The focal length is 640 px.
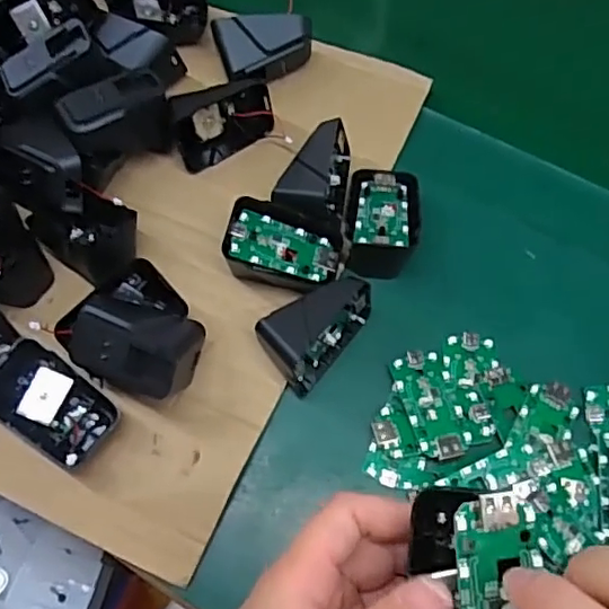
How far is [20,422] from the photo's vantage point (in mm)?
350

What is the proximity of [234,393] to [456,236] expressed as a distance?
17.3cm

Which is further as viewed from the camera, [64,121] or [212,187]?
[212,187]

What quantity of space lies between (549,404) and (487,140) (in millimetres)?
185

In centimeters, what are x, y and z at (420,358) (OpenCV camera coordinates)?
(6.8, 3.1, 37.7)

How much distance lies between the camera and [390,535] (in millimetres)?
242

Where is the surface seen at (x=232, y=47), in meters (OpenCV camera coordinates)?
(-0.048, -0.173, 0.434)

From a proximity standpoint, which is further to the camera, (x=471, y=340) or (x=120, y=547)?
(x=471, y=340)

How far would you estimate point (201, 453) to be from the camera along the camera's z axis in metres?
0.357

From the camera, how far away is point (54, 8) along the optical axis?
1.457ft

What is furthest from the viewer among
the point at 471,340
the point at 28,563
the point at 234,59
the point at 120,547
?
the point at 28,563

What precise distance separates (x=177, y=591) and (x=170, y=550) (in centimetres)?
2.0

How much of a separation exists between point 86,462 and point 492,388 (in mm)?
233

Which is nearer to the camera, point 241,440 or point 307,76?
point 241,440

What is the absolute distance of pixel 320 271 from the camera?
1.258ft

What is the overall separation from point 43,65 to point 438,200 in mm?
267

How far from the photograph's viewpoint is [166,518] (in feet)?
1.140

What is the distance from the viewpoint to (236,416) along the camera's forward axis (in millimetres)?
368

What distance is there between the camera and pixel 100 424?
1.181 ft

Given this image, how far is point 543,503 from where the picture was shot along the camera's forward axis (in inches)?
12.84

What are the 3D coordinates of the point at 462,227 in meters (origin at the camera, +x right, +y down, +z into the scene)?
(0.103, -0.050, 0.417)

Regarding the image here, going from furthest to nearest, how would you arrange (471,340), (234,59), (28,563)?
(28,563), (234,59), (471,340)

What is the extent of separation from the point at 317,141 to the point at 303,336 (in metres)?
0.132
